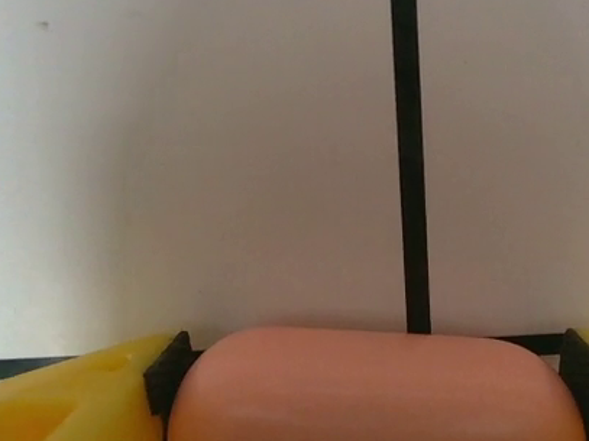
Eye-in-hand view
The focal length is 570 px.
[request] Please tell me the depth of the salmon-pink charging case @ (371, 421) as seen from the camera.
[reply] 0.075 metres.
